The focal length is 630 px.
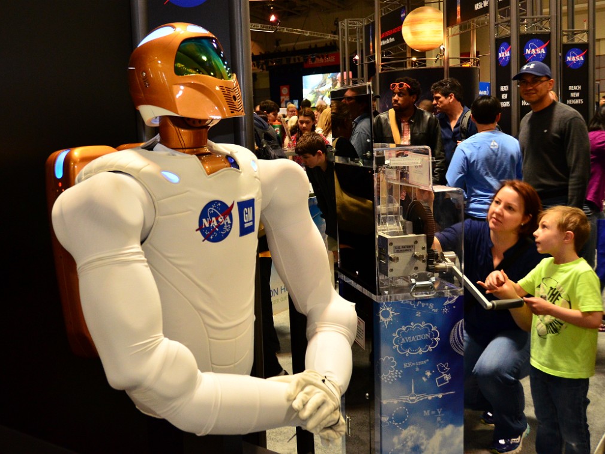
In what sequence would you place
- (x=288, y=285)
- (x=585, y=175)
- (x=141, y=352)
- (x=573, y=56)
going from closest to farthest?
1. (x=141, y=352)
2. (x=288, y=285)
3. (x=585, y=175)
4. (x=573, y=56)

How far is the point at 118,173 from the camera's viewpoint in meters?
1.25

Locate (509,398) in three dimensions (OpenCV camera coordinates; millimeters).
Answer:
(886, 732, 2685)

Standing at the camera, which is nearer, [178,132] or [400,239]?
[178,132]

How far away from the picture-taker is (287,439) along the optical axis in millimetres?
3091

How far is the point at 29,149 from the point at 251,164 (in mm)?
709

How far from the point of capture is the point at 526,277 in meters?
2.64

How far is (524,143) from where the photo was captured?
3950 mm

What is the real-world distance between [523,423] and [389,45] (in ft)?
31.2

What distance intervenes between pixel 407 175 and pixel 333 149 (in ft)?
1.71

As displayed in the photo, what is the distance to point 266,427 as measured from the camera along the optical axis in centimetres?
129

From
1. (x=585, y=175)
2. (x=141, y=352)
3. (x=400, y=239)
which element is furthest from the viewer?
(x=585, y=175)

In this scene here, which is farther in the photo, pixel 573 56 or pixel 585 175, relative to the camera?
pixel 573 56

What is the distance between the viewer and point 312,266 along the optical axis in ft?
5.18

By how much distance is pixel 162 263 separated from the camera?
1.31 m

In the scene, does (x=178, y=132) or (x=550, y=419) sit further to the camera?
(x=550, y=419)

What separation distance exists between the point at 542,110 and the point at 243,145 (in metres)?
2.42

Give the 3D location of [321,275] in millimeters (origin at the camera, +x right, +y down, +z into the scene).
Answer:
(48, 124, 1592)

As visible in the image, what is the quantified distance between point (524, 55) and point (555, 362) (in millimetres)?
6332

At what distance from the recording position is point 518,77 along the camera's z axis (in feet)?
12.2

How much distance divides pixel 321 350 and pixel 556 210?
1.46m

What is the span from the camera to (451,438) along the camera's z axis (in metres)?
2.45

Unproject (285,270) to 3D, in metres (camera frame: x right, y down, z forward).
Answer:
(-0.04, 0.11, 1.59)
